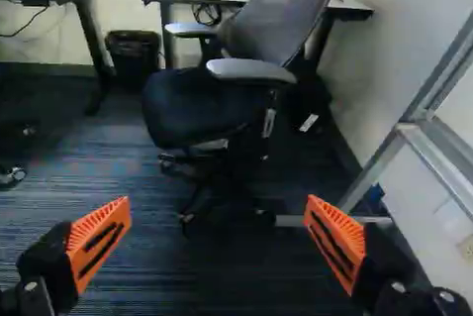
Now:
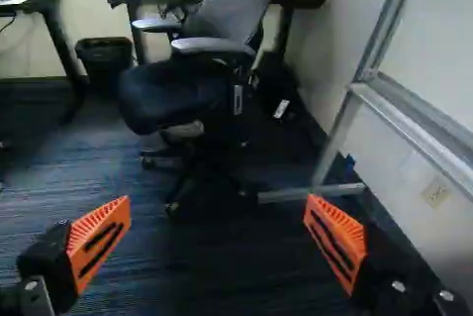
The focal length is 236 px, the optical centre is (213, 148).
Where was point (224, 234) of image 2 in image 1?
[236, 254]
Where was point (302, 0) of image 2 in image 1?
[346, 11]
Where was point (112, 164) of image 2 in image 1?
[131, 164]
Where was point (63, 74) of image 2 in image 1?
[91, 63]
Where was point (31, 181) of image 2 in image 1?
[51, 173]
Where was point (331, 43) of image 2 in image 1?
[373, 60]
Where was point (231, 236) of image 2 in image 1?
[243, 257]
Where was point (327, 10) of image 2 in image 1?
[373, 24]
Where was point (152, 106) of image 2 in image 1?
[178, 120]
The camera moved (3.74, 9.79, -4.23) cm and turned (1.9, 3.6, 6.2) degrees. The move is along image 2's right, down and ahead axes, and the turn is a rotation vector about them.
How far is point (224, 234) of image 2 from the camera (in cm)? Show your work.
In image 1: (236, 254)
Lens distortion: small
Corrected for the turn = (236, 254) rotated by (-1.9, -3.6, -6.2) degrees = (233, 261)
Disparity in y = 261 - 234 = 27 px
Pixels from centre = 261 - 148 = 113 px
Depth = (focal length * move down - pixels from centre * move ahead) / disparity = (236 * 9.79 - 113 * (-4.23)) / 27 = (2310.44 - (-477.99)) / 27 = 2788.43 / 27 = 103.3 cm
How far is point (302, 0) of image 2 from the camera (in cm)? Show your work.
In image 1: (346, 11)
Lens distortion: small
Corrected for the turn = (346, 11) rotated by (-1.9, -3.6, -6.2) degrees = (311, 13)
Disparity in y = 13 - 0 = 13 px
Pixels from centre = 13 - 148 = -135 px
Depth = (focal length * move down - pixels from centre * move ahead) / disparity = (236 * 9.79 - (-135) * (-4.23)) / 13 = (2310.44 - 571.05) / 13 = 1739.39 / 13 = 133.8 cm
